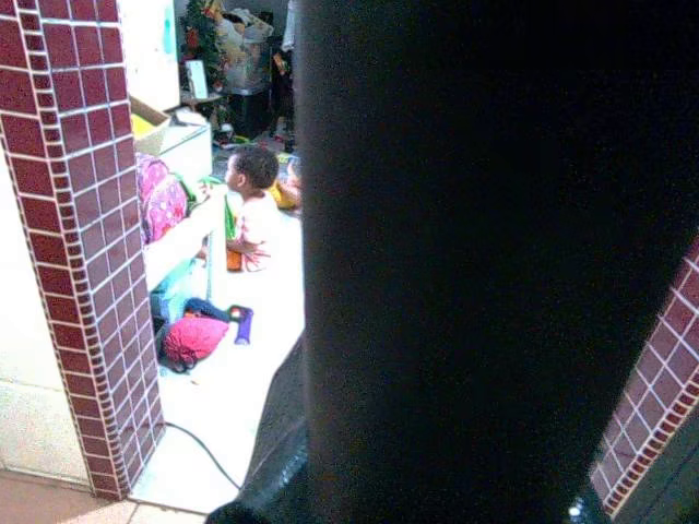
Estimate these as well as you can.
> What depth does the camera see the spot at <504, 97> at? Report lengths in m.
about 0.056 m
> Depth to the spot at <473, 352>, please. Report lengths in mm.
about 63 mm
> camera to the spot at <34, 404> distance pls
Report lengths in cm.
about 75.7 cm
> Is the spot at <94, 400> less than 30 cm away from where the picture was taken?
no
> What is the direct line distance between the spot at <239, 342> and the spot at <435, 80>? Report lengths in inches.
about 50.0 in
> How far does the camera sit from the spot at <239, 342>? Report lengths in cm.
about 125.7 cm
